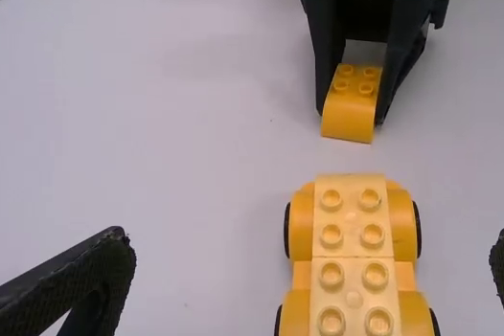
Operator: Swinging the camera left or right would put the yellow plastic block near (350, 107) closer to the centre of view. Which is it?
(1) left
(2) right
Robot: 2
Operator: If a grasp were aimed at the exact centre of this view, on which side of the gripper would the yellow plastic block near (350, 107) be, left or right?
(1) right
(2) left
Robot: 1
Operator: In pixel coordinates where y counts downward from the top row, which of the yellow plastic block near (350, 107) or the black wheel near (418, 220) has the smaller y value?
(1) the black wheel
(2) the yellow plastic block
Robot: 2
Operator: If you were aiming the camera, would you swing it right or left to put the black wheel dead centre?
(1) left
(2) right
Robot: 2
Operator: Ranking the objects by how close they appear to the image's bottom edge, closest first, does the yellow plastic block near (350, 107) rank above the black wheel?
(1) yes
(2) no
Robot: 2
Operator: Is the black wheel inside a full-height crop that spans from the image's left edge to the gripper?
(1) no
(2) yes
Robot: 1
